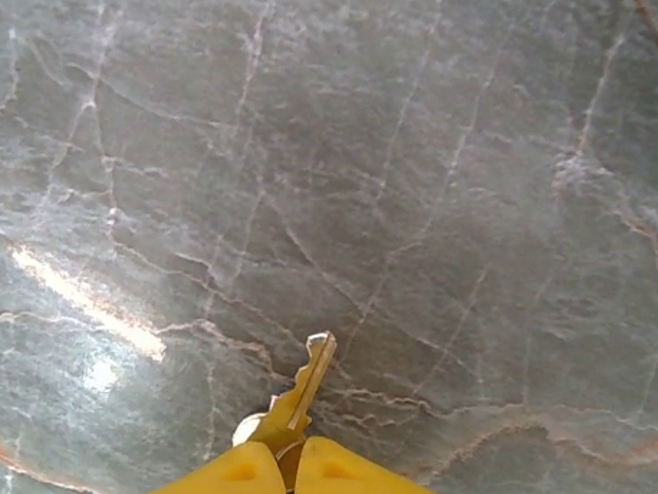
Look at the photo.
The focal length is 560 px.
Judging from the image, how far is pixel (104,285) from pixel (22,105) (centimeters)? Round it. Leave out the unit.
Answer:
3
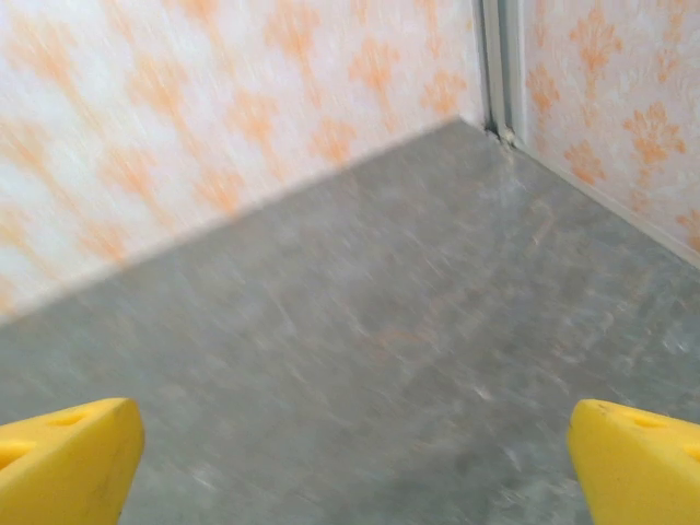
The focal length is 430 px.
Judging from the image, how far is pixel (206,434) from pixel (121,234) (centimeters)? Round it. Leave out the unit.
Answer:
29
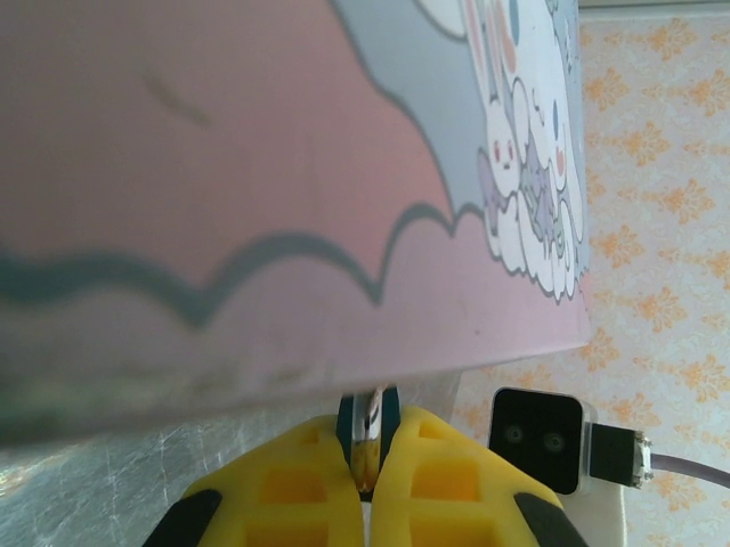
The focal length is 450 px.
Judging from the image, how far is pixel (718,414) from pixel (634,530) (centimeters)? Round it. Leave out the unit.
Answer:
18
